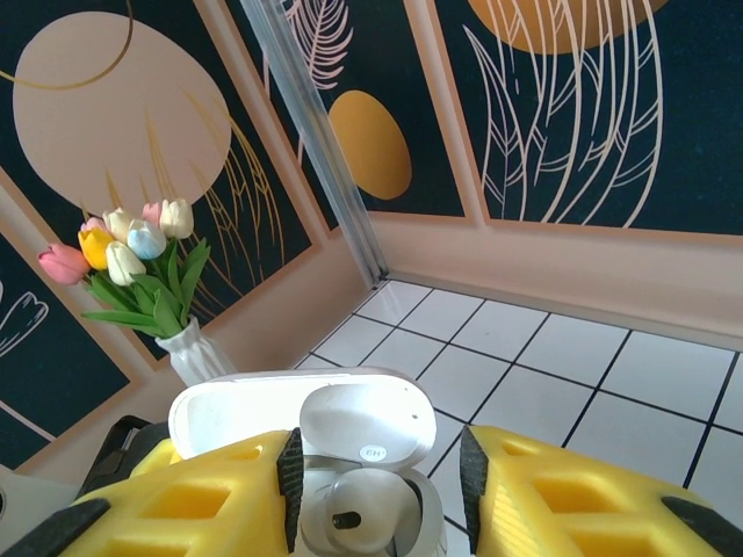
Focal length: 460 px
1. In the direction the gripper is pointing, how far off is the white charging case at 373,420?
The white charging case at 373,420 is 0.6 centimeters ahead.
